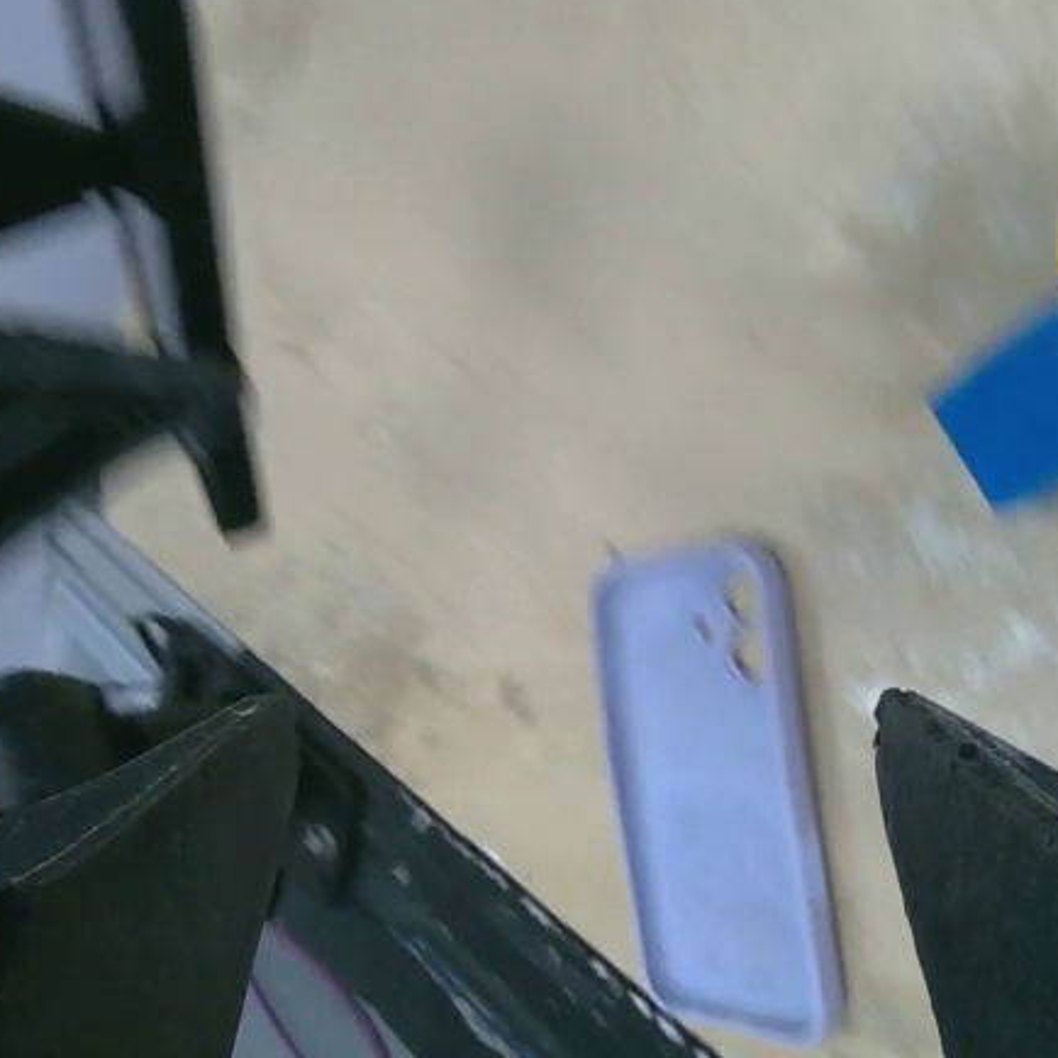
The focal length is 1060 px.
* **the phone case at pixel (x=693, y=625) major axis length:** 6.1 in
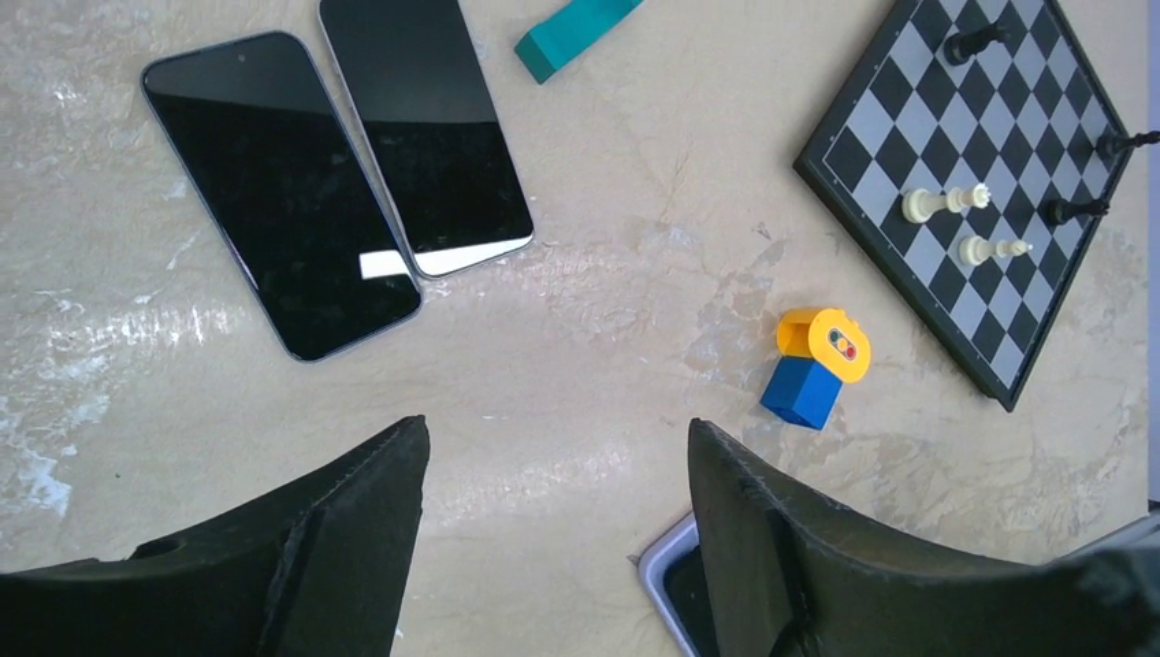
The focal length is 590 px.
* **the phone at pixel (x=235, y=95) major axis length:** 5.8 in
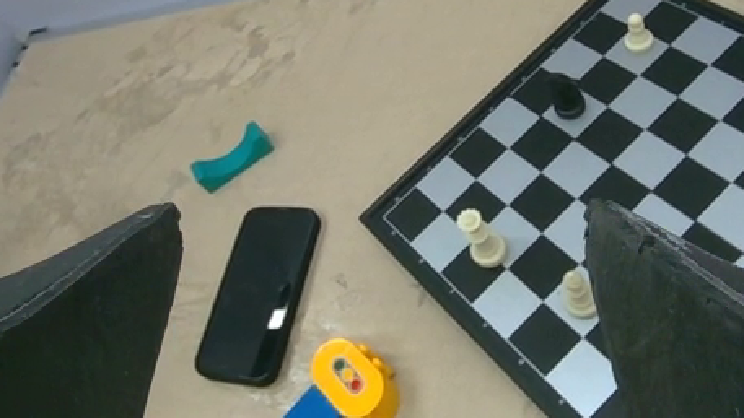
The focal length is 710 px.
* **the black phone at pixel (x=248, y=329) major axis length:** 5.8 in
